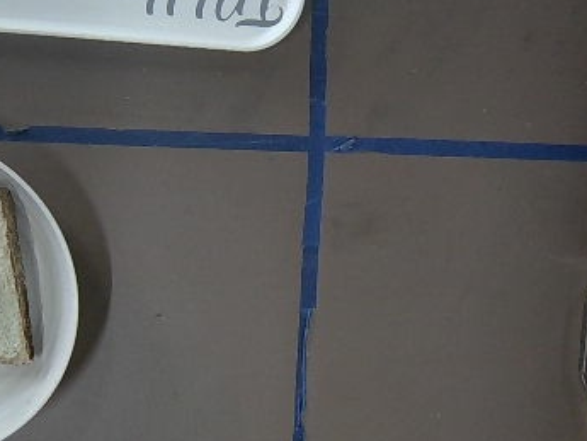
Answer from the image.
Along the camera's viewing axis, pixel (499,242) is 49.0 centimetres out.
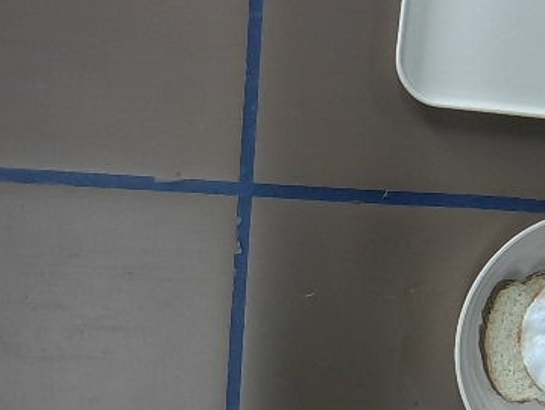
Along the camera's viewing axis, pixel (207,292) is 50.6 centimetres out.
